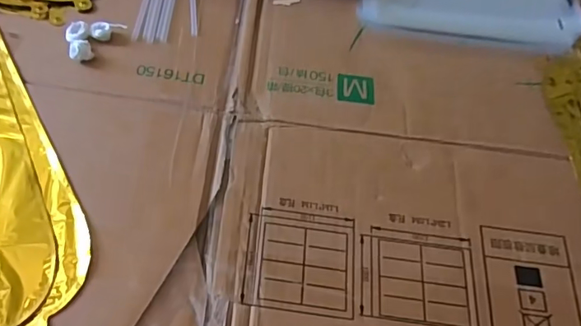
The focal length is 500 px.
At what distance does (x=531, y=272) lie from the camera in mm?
415

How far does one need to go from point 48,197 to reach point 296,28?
11.65 inches

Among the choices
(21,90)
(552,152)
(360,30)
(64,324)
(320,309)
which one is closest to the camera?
(64,324)

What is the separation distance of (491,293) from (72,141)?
1.157 feet

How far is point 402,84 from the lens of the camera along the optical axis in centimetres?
50.1

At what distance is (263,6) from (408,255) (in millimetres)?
294

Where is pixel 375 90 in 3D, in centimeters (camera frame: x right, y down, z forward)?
(7.6, -6.6, 49.1)

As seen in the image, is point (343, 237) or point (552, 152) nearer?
point (343, 237)

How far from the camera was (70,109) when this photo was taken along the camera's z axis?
425mm

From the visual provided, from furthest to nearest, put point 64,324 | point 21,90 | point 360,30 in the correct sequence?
point 360,30 > point 21,90 > point 64,324

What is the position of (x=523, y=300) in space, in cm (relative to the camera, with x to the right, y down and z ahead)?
(17.0, 10.3, 40.4)

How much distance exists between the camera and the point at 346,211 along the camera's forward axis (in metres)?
0.416

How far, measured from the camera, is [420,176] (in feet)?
1.461

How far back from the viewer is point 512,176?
457 mm

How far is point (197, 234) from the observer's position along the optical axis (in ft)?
1.267

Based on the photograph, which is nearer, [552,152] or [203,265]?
[203,265]

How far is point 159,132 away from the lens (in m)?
0.428

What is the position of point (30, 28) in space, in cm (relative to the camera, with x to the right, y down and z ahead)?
(-26.0, -13.5, 47.6)

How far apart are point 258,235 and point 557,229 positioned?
0.784 ft

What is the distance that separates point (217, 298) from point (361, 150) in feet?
0.587

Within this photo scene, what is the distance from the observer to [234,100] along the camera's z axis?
0.461m

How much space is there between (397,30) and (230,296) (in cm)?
32.9

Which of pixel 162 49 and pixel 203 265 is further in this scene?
pixel 162 49
